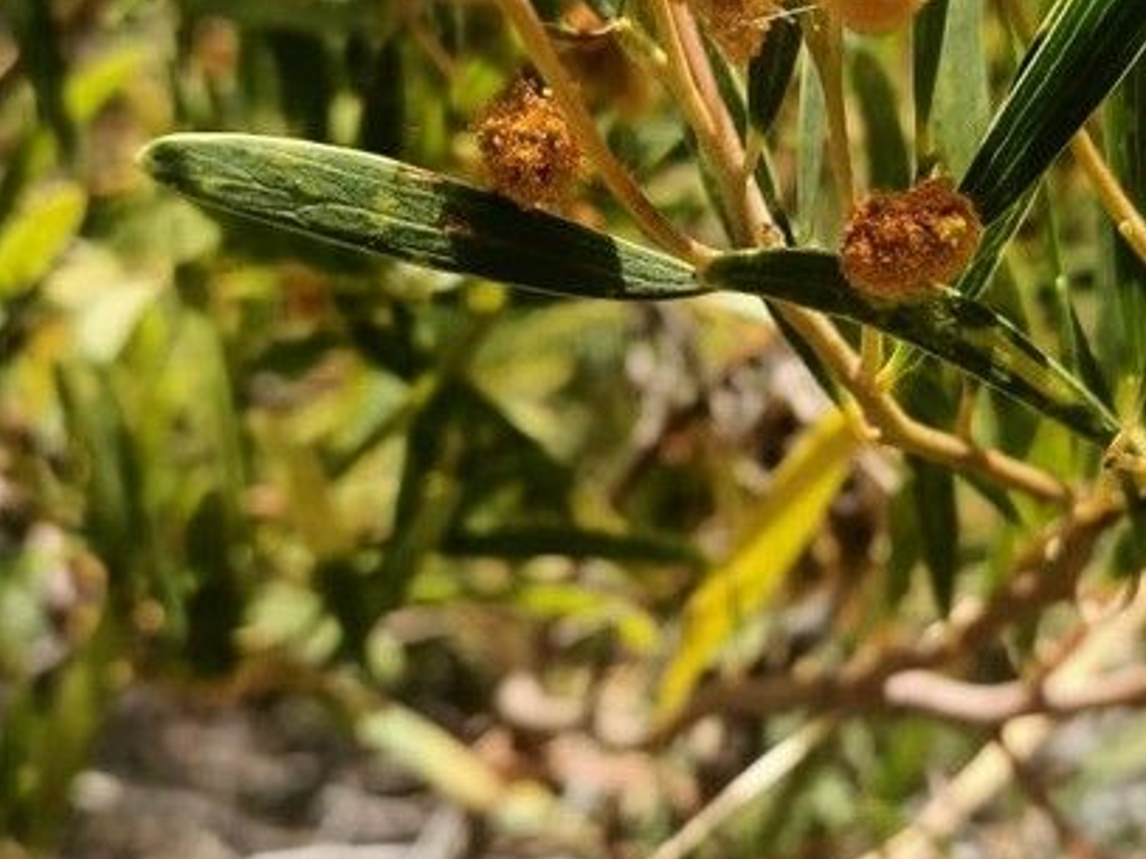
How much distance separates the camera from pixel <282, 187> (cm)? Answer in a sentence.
Looking through the camera, pixel <282, 187> is about 15.2 centimeters away.
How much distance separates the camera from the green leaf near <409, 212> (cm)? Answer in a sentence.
Looking through the camera, the green leaf near <409, 212> is about 15.3 centimeters away.
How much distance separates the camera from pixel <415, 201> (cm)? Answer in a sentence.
Looking through the camera, pixel <415, 201> is about 15.4 centimeters away.
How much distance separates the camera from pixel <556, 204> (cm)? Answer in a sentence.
Looking through the camera, pixel <556, 204> is about 15.4 centimeters away.
